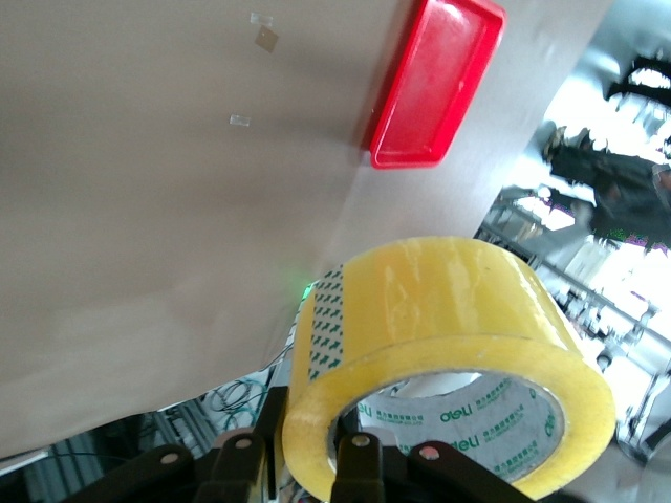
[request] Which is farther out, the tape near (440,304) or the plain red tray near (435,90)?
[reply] plain red tray
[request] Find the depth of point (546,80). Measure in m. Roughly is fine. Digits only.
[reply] 1.15
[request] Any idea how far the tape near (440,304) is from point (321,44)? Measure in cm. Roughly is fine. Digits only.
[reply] 57
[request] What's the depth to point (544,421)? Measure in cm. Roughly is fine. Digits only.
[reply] 15
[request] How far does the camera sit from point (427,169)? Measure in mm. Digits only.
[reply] 1000
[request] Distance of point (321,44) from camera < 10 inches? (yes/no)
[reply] No
